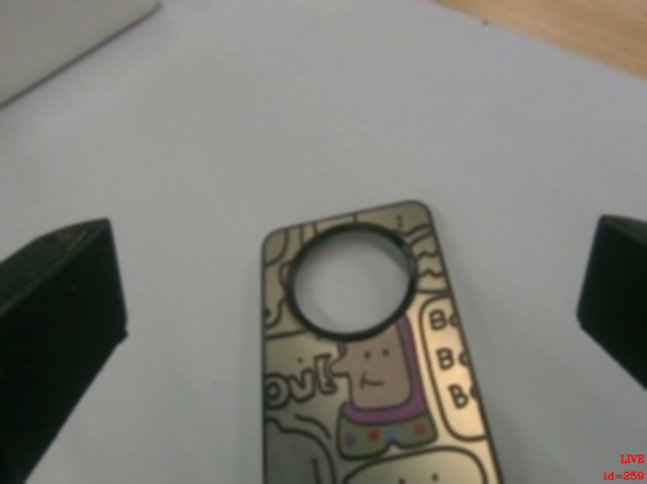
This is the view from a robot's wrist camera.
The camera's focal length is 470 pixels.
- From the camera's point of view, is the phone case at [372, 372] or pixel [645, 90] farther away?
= pixel [645, 90]
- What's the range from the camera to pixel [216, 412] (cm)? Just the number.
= 18.8
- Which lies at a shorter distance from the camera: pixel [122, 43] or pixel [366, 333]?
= pixel [366, 333]
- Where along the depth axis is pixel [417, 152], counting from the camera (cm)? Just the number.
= 23.9
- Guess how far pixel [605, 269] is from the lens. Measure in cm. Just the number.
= 8.3
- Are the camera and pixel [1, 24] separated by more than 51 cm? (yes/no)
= no
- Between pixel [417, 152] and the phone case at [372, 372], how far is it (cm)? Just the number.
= 12.0
